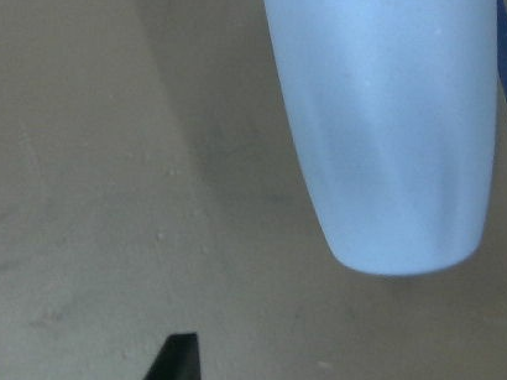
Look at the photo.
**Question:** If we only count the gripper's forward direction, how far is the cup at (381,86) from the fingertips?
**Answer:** 22mm

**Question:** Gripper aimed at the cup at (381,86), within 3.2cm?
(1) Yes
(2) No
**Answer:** (2) No

